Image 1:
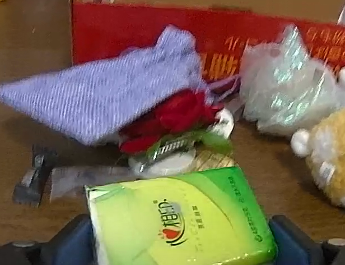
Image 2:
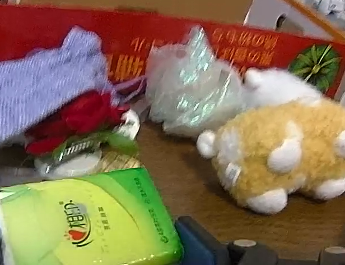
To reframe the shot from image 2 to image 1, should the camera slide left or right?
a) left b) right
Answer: a
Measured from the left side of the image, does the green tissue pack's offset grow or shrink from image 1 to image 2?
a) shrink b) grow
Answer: a
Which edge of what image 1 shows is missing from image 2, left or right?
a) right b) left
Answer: b
